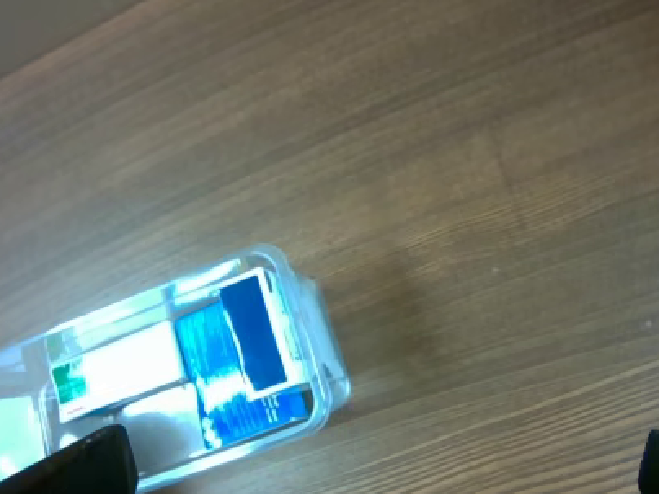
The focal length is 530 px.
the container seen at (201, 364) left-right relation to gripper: Left.
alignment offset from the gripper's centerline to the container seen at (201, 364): Left: 162 mm, down: 181 mm.
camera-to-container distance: 422 mm.
